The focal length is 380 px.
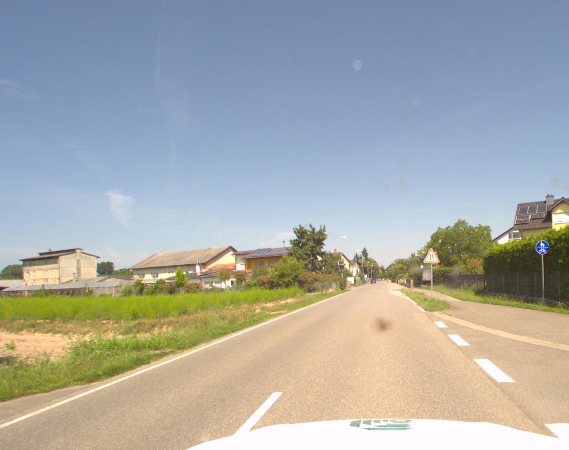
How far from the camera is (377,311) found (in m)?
16.2

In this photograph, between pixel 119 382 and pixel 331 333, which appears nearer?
pixel 119 382

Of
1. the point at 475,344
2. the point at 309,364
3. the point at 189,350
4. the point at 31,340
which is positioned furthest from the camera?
the point at 31,340

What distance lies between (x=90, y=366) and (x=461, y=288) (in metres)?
30.5

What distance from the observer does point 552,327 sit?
8.77 meters

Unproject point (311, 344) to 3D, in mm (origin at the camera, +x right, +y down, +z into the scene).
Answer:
(656, 2734, 8711)

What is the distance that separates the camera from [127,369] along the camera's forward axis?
7.73 m

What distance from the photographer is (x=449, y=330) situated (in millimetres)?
9640

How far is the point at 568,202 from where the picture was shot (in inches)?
1522

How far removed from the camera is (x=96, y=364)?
8.04 m

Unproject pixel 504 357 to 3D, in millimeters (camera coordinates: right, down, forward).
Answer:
(3978, 2354, 6029)

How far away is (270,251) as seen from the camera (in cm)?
7170

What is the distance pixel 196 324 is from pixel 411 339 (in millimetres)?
8216

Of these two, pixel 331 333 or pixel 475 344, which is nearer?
pixel 475 344

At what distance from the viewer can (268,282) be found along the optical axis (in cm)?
4873

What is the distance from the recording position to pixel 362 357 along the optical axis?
691 centimetres

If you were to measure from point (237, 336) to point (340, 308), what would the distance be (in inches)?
345

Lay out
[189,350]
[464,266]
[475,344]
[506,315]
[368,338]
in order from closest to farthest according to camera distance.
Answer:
[475,344] < [368,338] < [189,350] < [506,315] < [464,266]

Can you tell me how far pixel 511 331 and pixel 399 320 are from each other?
14.1ft

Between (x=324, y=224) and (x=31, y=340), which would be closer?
(x=31, y=340)

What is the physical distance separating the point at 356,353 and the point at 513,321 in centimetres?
648

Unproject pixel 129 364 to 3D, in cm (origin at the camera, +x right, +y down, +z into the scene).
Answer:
(-287, 267, 796)

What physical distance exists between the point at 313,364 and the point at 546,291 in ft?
45.2
